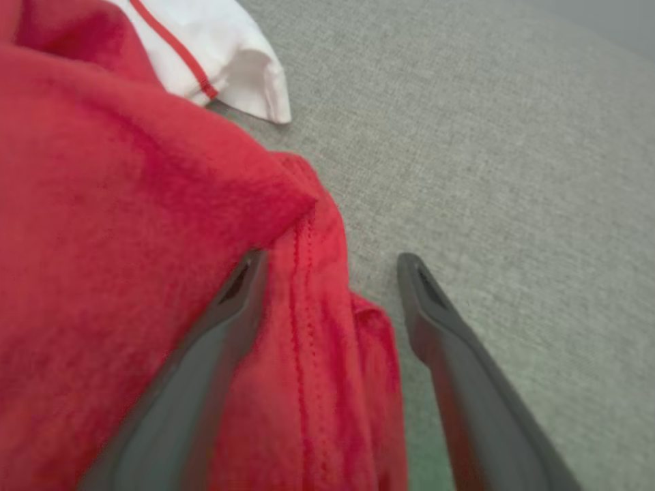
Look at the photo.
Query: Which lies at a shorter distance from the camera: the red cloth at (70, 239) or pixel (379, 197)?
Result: The red cloth at (70, 239).
